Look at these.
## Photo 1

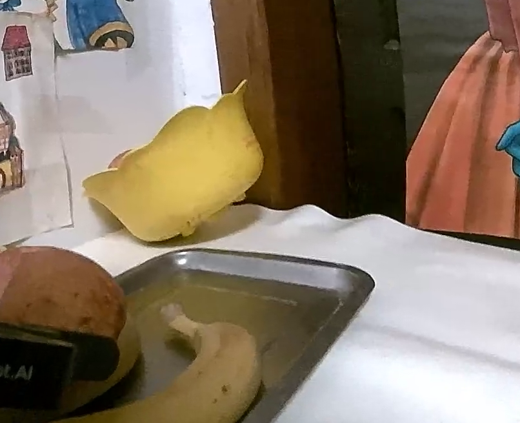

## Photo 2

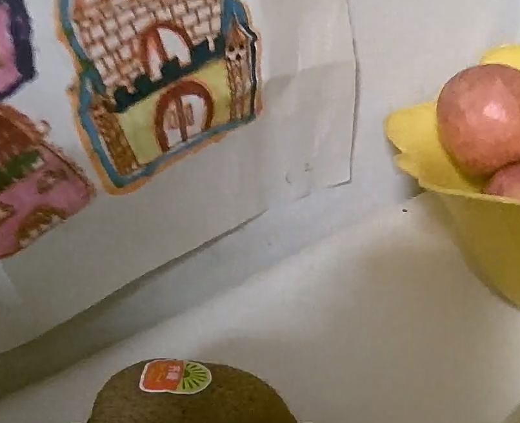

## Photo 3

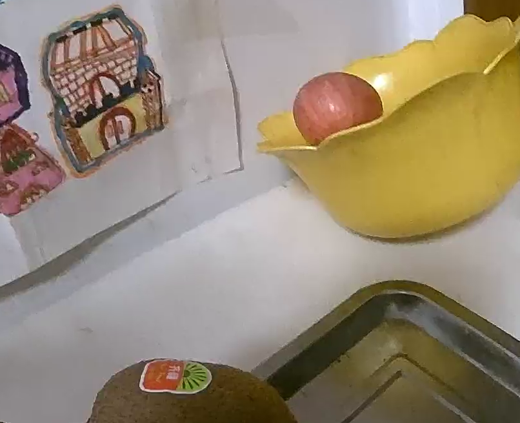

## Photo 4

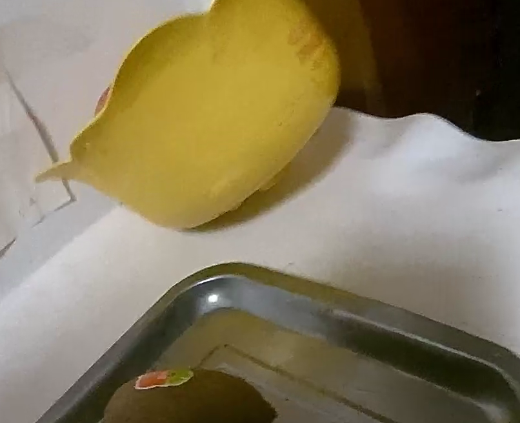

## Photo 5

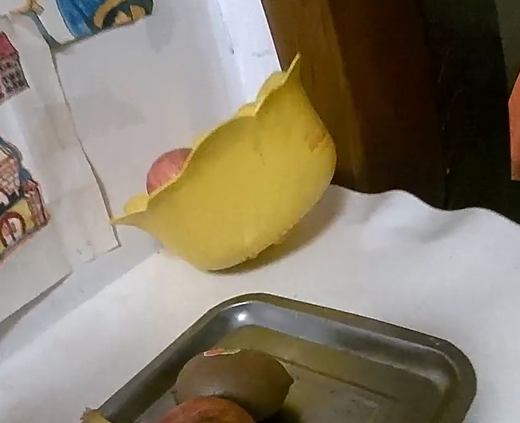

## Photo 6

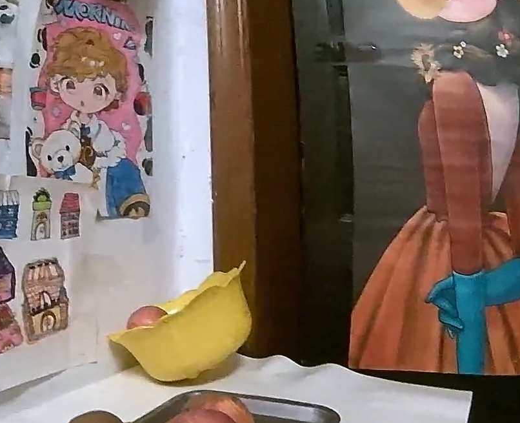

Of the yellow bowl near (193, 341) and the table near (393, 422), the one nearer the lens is the table.
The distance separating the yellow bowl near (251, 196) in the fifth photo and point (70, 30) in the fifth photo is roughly 24.2 centimetres.
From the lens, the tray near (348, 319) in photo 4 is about 20.5 centimetres away.
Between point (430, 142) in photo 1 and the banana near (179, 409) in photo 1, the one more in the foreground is the banana near (179, 409) in photo 1.
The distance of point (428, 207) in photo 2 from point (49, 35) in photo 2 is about 23.5 centimetres.
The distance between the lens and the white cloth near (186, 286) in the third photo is 32.6 centimetres.
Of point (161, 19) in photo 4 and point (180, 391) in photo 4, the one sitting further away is point (161, 19) in photo 4.
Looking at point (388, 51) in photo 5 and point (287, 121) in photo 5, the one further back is point (388, 51) in photo 5.
